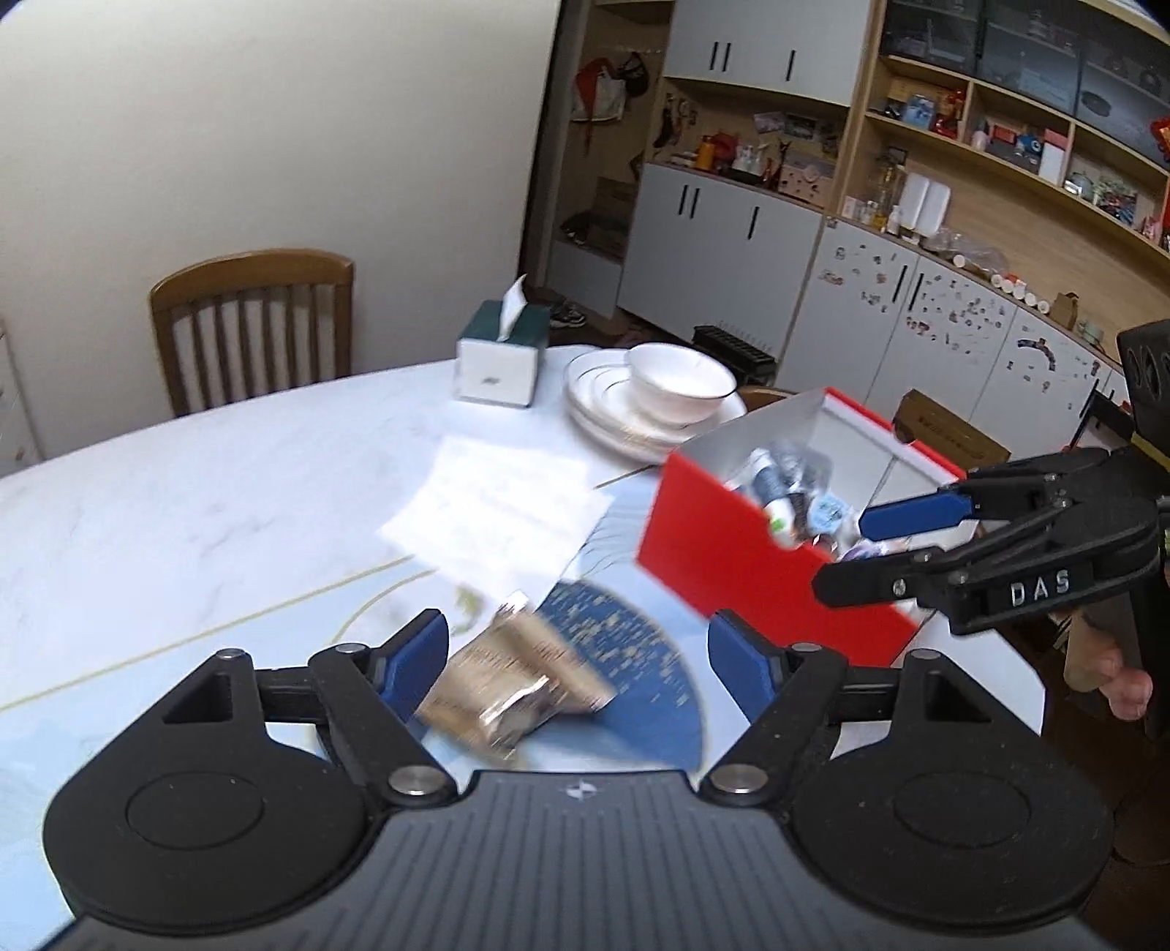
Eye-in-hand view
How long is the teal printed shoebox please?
I don't see a teal printed shoebox.

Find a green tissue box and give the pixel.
(502,352)

